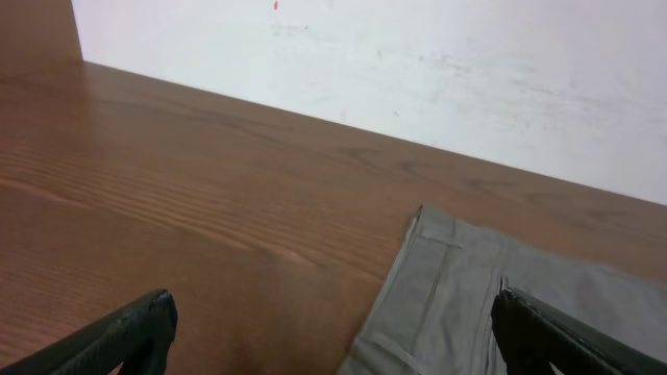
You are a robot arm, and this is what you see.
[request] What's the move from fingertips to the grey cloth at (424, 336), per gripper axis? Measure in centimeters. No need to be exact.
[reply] 7 to the right / 16 down / 12 forward
